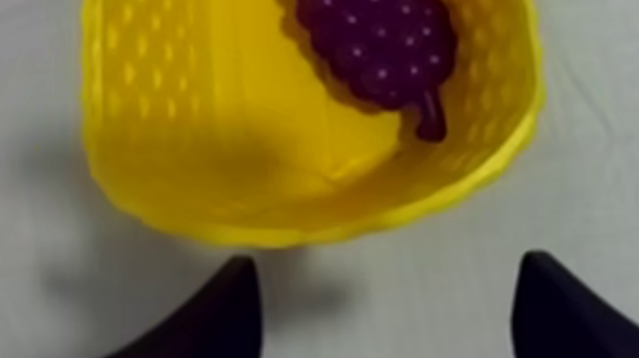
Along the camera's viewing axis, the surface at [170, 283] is 37.0 centimeters out.
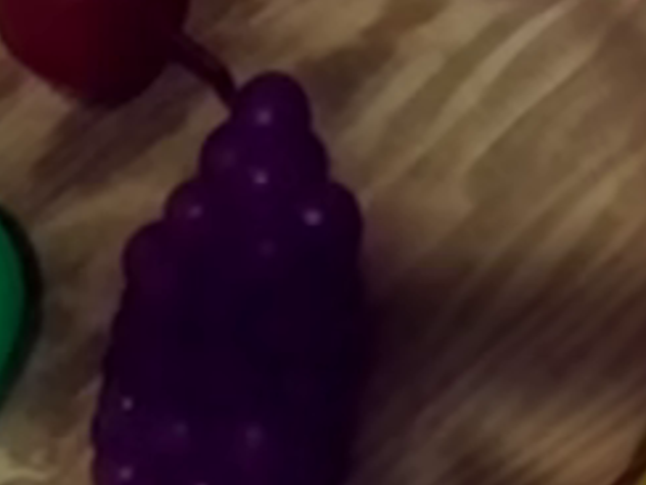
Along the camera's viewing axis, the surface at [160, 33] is 25.2 centimeters out.
